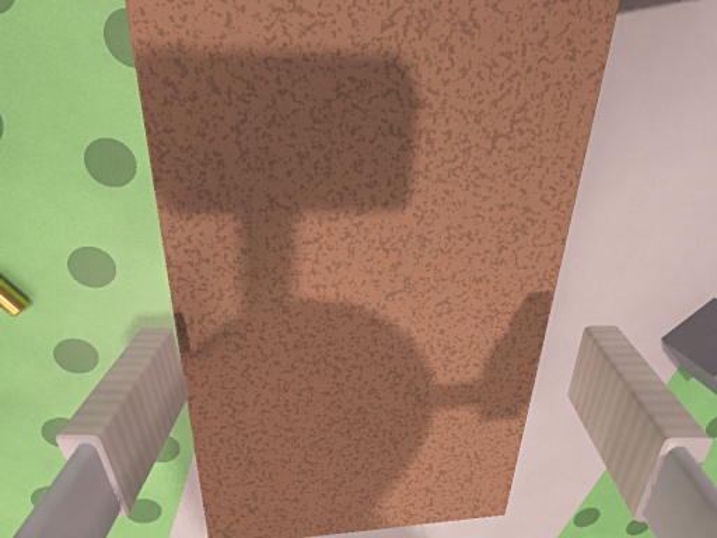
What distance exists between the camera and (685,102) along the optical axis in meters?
0.169

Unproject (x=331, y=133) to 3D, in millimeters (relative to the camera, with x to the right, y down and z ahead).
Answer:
(-7, -34, 113)

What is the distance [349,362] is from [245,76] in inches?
3.38

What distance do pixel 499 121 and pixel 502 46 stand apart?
0.057ft

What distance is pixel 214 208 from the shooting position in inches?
4.60

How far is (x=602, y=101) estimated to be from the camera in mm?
165

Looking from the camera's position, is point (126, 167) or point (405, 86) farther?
point (126, 167)

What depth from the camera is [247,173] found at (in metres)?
0.114

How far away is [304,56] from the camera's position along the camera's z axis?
106 mm

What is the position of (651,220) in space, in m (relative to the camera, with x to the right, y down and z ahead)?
(0.122, -0.020, 0.188)

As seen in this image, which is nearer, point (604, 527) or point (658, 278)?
point (658, 278)

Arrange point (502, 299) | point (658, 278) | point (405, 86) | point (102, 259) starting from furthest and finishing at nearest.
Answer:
point (658, 278) → point (102, 259) → point (502, 299) → point (405, 86)

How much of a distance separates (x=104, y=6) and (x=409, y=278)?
12.0 cm

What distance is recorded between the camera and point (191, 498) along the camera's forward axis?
21.3 centimetres

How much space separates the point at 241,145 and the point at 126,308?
0.096 meters

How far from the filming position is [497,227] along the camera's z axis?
5.13 inches

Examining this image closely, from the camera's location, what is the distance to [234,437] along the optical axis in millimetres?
147
